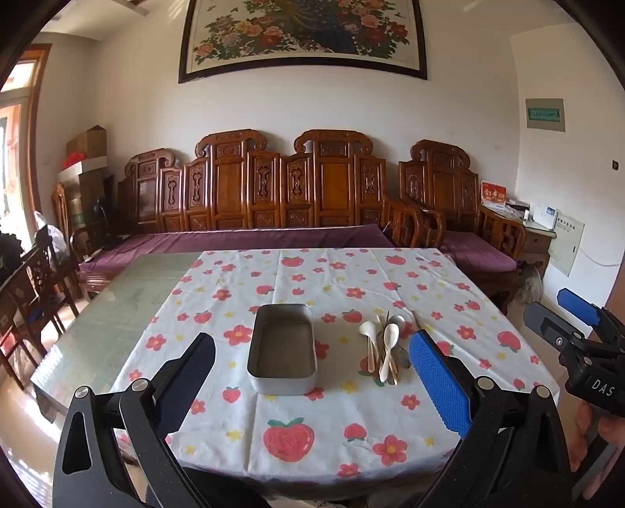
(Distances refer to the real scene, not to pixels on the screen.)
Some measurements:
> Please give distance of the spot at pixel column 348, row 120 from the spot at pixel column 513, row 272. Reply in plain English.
Around 1.43 m.
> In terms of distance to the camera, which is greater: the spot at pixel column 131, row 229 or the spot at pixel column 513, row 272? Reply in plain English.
That's the spot at pixel column 131, row 229.
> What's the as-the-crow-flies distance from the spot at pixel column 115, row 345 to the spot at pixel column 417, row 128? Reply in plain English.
Approximately 1.96 m.
